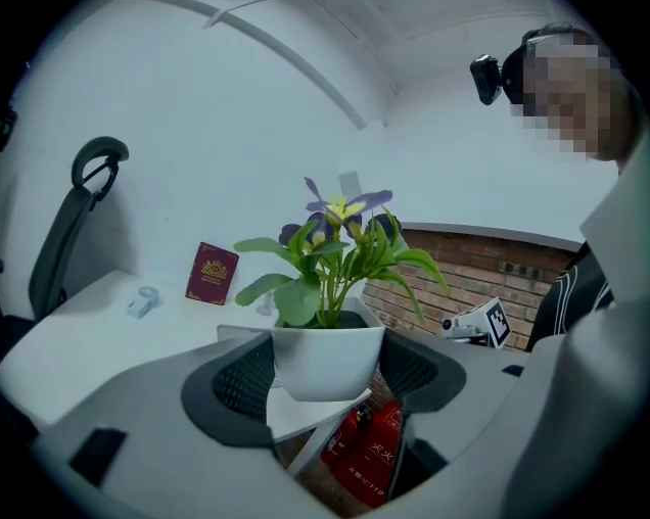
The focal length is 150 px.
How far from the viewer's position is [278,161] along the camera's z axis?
64.1 centimetres

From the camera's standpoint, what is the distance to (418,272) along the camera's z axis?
2.383 feet

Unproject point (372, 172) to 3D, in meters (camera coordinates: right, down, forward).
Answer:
(0.294, -0.541, 0.853)

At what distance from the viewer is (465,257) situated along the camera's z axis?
1.885 ft

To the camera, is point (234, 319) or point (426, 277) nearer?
point (234, 319)

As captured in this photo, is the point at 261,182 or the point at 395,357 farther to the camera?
the point at 261,182

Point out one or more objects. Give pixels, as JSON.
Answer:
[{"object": "potted flower", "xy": [327, 303]}]

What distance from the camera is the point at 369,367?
78 millimetres

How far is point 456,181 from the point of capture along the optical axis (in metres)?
0.55

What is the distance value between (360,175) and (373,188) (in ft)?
0.40

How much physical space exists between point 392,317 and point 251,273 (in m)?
0.74

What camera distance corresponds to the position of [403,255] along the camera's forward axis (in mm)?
89

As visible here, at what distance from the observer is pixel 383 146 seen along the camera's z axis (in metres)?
0.95

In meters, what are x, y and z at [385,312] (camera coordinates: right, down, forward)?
(0.329, 0.287, 0.783)

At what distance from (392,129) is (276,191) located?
1.08m

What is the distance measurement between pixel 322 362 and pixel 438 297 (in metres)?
0.77

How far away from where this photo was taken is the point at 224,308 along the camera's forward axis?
1.779 ft

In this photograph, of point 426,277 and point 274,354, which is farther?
point 426,277
